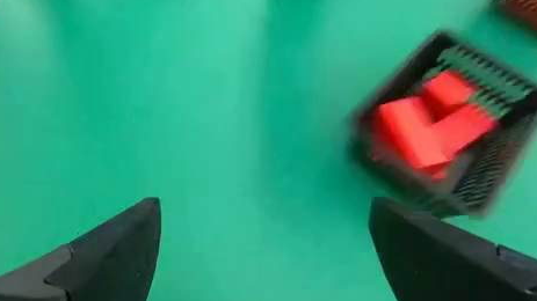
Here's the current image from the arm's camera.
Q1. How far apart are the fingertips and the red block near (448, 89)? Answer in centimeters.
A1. 29.0 centimeters

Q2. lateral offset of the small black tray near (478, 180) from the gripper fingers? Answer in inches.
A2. right 7.1 inches

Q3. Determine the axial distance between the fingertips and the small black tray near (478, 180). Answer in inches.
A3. 6.5 inches

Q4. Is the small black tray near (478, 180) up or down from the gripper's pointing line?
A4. down

